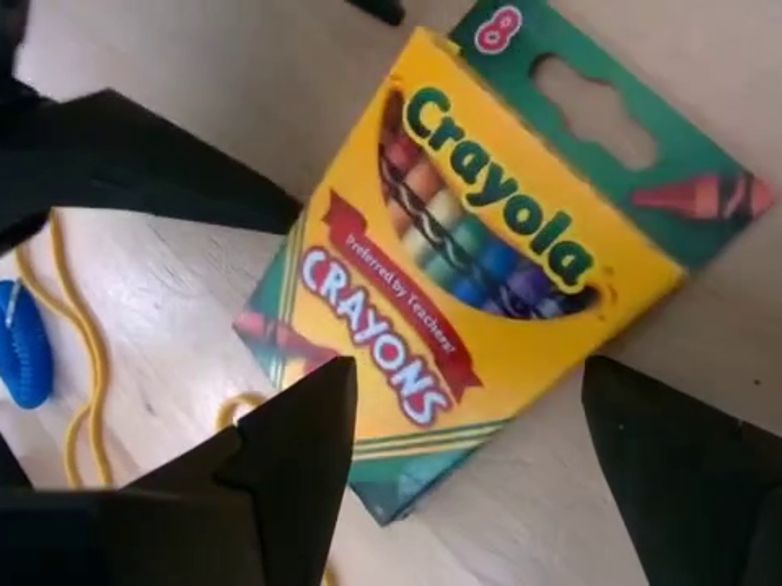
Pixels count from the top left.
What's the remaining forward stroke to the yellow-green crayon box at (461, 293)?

1.0 cm

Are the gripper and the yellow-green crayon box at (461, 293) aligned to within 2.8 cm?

Yes

